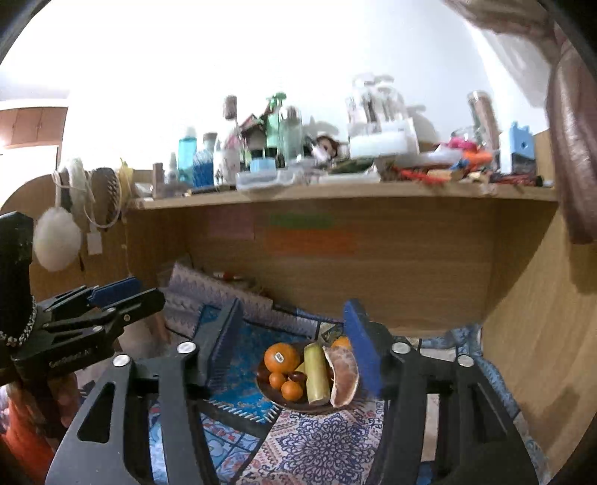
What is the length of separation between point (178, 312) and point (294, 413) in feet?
1.028

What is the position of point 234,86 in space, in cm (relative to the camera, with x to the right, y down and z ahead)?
(-15.5, -42.8, 49.1)

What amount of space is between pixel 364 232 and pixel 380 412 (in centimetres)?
33.6

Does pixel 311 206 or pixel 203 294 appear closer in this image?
pixel 203 294

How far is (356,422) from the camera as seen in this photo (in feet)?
0.859

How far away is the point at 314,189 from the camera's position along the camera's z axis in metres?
0.248

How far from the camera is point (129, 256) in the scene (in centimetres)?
42.7

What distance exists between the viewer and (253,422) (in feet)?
0.895

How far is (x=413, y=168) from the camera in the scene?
238 mm

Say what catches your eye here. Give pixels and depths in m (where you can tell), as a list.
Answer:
- sticker (281,357): 0.369 m
- wooden shelf (335,192): 0.241 m
- wooden side wall (529,335)

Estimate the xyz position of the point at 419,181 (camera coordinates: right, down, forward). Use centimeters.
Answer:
(13.1, -6.8, 20.5)

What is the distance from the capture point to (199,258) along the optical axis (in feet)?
2.045

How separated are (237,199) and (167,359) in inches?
9.74

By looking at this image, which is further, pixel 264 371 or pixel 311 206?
pixel 311 206

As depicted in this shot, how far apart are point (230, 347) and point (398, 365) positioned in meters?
0.065

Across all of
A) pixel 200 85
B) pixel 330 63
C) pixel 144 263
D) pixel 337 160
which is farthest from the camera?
pixel 200 85

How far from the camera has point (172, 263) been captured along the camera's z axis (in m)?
0.566

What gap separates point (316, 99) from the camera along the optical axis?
0.432m
